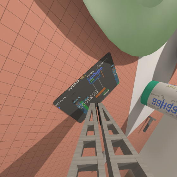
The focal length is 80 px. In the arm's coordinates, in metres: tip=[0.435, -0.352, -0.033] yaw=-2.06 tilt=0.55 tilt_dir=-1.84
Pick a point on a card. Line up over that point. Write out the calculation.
Card: pixel (89, 89)
Spot straight below the gripper: (89, 99)
Gap right in the image ≈ 0.000 m
Gap up in the image ≈ 0.015 m
Image right, in the arm's axes = (cos(yaw), sin(yaw)) = (cos(-2.06), sin(-2.06)) = (-0.470, -0.883)
Image up, in the arm's axes = (-sin(yaw), cos(yaw)) = (0.883, -0.470)
Move = gap right × image right + gap up × image up = 0.000 × (-0.470, -0.883) + 0.015 × (0.883, -0.470) = (0.013, -0.007) m
Target = tip + move = (0.435, -0.352) + (0.013, -0.007) = (0.448, -0.359) m
Distance to move = √(0.013² + (-0.007)²) = 0.015 m
Lined up before the move (within 0.02 m)? 0.015 < 0.02, so yes
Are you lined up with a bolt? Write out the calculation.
Bolt: pixel (148, 123)
Spot straight below the gripper: (89, 99)
Gap right in the image ≈ 0.264 m
Gap up in the image ≈ -0.202 m
Image right, in the arm's axes = (cos(yaw), sin(yaw)) = (cos(-2.06), sin(-2.06)) = (-0.470, -0.883)
Image up, in the arm's axes = (-sin(yaw), cos(yaw)) = (0.883, -0.470)
Move = gap right × image right + gap up × image up = 0.264 × (-0.470, -0.883) + (-0.202) × (0.883, -0.470) = (-0.302, -0.138) m
Target = tip + move = (0.435, -0.352) + (-0.302, -0.138) = (0.133, -0.490) m
Distance to move = √((-0.302)² + (-0.138)²) = 0.332 m
Lined up (within 0.02 m)? 0.332 ≥ 0.02, so no
